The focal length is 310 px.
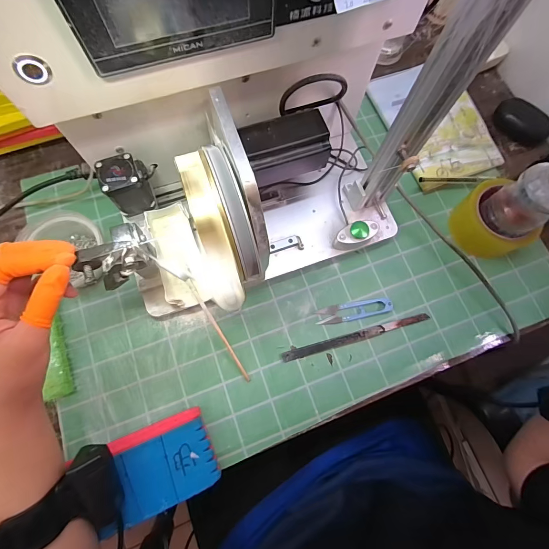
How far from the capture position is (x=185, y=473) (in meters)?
0.343

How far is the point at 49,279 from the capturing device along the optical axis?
10.36 inches

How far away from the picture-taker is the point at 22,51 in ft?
0.683

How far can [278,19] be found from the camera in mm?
240

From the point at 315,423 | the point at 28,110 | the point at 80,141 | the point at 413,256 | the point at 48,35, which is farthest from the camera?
the point at 413,256

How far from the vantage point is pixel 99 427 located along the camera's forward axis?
1.223 ft

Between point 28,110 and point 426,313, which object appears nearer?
point 28,110

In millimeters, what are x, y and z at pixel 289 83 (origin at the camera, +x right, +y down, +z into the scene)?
(17, -217, 356)

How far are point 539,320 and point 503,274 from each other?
0.249 feet

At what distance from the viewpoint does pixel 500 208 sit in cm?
39.4

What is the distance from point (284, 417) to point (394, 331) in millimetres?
180

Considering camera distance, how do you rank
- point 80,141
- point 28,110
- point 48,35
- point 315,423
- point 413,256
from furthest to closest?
point 413,256 → point 315,423 → point 80,141 → point 28,110 → point 48,35

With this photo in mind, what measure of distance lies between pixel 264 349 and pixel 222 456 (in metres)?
0.131

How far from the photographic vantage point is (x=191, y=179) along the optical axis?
0.250 metres

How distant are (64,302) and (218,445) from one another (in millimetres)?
270

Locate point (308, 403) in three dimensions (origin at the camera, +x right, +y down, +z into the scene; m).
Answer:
(0.042, 0.160, 0.390)

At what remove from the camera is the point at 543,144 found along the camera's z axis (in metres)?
0.495

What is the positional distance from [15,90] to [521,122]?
2.088 feet

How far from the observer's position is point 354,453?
445 mm

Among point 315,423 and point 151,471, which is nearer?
point 151,471

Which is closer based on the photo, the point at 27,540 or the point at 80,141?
the point at 27,540

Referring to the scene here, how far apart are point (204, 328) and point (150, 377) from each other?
0.088m

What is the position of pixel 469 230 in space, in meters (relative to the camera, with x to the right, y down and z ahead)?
(0.265, -0.060, 0.427)
